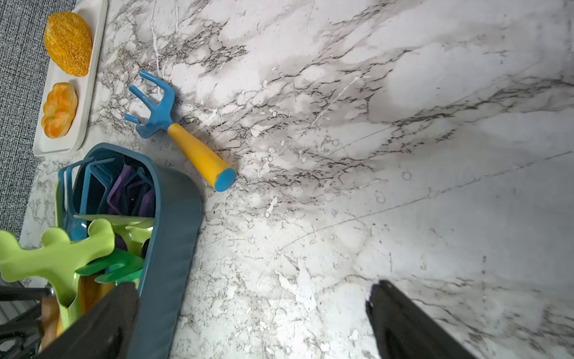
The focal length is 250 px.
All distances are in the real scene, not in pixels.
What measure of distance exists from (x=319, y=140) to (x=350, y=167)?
0.111 ft

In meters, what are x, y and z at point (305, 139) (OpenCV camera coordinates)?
(0.014, -0.033, 0.219)

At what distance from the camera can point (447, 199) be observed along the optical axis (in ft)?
0.571

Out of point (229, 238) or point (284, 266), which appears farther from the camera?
point (229, 238)

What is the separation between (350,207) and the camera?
19.8 cm

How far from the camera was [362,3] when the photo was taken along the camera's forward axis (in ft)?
0.690

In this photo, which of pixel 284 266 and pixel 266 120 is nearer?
pixel 284 266

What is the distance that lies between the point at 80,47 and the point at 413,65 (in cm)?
55.0

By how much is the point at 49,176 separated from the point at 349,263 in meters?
0.593

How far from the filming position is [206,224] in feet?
0.837

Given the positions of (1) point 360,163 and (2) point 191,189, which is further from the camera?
(2) point 191,189

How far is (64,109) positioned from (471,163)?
59.4 cm

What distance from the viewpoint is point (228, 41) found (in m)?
0.272

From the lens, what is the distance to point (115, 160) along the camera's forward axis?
9.61 inches

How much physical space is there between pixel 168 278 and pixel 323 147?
17.5 cm

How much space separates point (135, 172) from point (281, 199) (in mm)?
156

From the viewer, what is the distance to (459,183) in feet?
0.566

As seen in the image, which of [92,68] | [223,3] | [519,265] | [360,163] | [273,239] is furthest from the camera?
[92,68]

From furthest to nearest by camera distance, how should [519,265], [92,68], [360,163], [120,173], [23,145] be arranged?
[23,145] > [92,68] > [120,173] > [360,163] > [519,265]

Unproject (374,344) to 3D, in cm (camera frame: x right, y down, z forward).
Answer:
(5.5, 10.0, 18.3)

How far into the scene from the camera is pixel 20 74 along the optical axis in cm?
50.4

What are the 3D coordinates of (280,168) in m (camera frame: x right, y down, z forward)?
(-0.007, -0.010, 0.226)

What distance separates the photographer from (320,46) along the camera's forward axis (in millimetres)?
223
